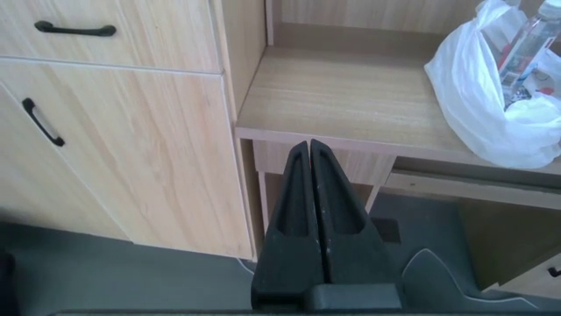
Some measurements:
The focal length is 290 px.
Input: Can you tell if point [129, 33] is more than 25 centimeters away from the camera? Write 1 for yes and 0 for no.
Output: 1
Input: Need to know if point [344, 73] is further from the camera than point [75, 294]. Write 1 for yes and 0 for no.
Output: 0
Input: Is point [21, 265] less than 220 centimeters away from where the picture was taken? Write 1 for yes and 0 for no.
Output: 1
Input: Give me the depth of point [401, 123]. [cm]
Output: 56.2 centimeters.
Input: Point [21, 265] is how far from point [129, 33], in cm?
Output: 102.7 centimeters.
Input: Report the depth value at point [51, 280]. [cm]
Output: 95.5 centimeters.
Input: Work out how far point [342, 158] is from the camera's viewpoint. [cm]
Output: 58.7 centimeters.
